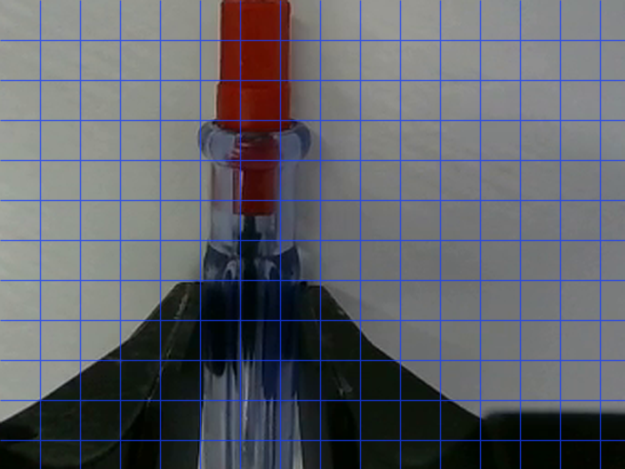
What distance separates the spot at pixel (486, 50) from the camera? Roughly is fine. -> Around 14 centimetres.
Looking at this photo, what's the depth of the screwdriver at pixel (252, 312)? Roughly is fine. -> Around 13 centimetres.
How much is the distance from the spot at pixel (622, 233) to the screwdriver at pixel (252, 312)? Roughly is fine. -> Around 8 centimetres.
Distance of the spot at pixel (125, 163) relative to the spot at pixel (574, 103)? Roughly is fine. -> Around 9 centimetres.
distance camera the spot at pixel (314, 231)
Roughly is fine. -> Around 15 centimetres.
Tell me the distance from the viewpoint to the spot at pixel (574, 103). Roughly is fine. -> Around 14 centimetres.
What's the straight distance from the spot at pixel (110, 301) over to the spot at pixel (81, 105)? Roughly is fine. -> Around 4 centimetres.
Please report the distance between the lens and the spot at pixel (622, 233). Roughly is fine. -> Around 15 centimetres.
